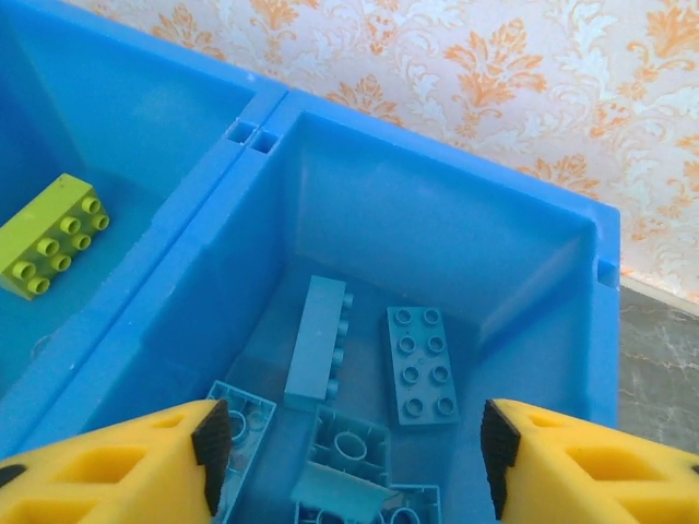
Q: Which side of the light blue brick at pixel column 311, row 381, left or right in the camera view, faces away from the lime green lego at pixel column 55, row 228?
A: right
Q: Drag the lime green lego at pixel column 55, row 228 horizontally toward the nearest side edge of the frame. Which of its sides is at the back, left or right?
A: right
